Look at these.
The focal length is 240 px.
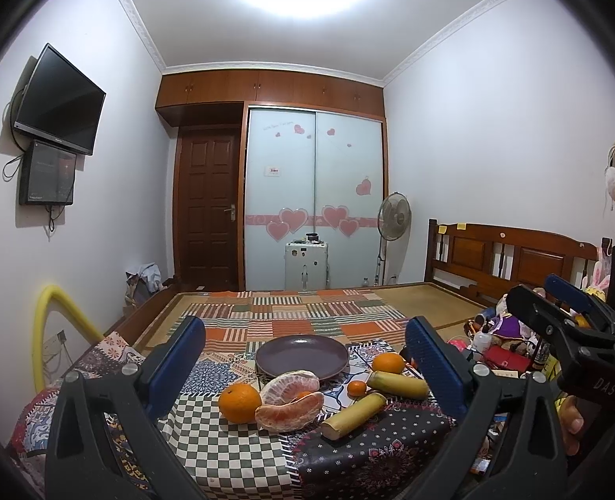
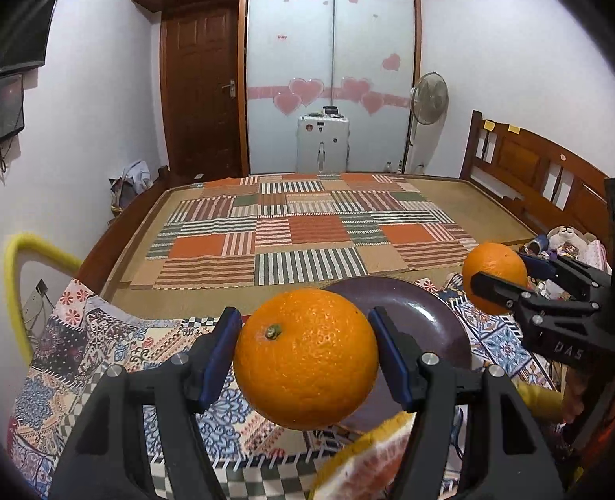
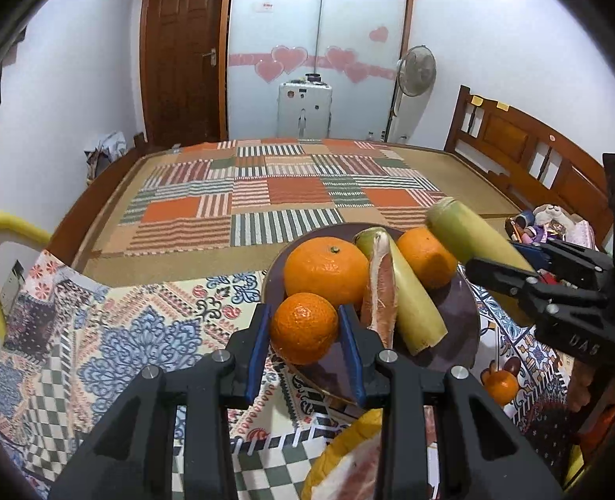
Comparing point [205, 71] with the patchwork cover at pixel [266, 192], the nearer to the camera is the patchwork cover at pixel [266, 192].
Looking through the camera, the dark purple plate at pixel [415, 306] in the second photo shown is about 0.26 meters away.
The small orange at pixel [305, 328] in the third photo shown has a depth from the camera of 0.11 meters.
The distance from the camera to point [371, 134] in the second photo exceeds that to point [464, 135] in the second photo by 0.58 meters.
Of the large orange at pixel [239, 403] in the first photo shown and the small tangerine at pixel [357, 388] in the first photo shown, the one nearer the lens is the large orange.
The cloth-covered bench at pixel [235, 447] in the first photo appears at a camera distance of 0.23 meters.
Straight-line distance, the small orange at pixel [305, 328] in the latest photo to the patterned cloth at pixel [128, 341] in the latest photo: 0.17 meters.
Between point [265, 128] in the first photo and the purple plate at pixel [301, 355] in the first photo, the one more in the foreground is the purple plate at pixel [301, 355] in the first photo.
